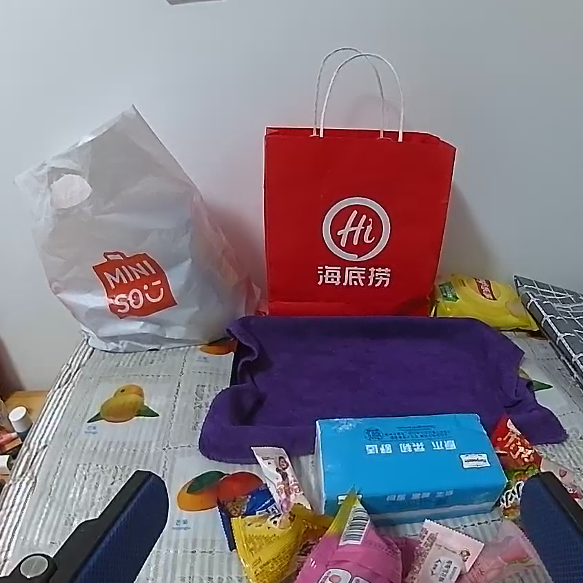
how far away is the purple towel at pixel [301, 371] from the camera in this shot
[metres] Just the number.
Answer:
0.512
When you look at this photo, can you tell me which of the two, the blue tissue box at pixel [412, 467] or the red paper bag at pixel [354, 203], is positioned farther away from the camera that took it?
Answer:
red paper bag
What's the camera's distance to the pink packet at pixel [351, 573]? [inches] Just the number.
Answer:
9.6
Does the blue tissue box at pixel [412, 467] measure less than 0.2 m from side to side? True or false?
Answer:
True
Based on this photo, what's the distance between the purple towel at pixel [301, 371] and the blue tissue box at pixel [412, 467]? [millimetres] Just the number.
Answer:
224
